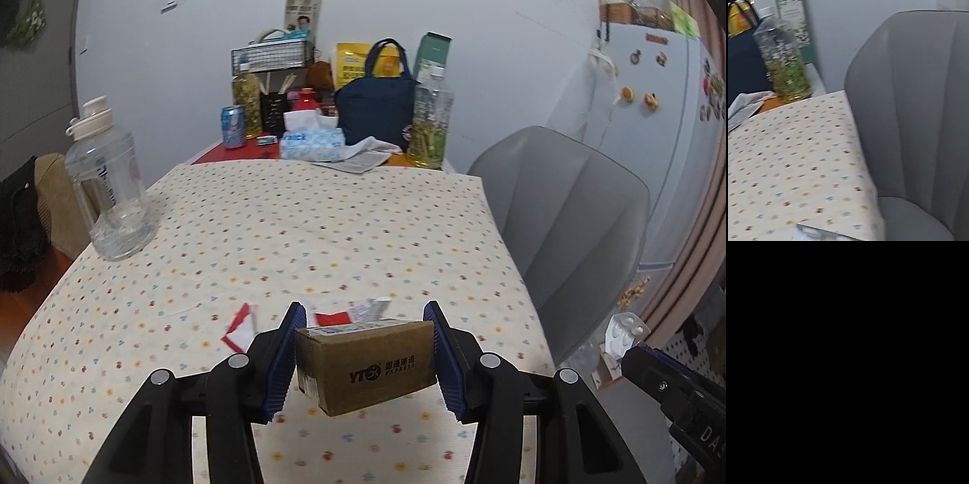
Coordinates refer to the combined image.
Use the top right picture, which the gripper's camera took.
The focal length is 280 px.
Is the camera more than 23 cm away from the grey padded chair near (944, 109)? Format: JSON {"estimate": true}
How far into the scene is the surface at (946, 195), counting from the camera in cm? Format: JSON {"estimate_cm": 59.1}
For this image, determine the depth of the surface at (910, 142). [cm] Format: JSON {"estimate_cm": 65.4}
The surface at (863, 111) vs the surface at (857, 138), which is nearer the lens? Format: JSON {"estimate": "surface at (857, 138)"}
